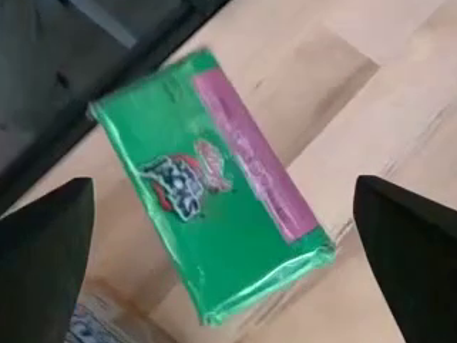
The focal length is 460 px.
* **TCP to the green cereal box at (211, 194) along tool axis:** 0.9 in
